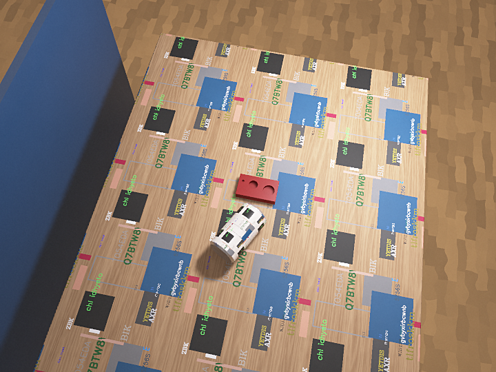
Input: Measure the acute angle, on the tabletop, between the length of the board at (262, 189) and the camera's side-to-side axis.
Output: About 12 degrees.
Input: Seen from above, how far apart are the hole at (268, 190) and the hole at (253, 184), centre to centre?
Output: About 0.038m.
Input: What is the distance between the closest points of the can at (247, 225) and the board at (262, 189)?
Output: About 0.030m.
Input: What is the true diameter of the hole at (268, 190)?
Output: About 0.027m.
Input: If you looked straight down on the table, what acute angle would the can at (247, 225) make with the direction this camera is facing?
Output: About 35 degrees.
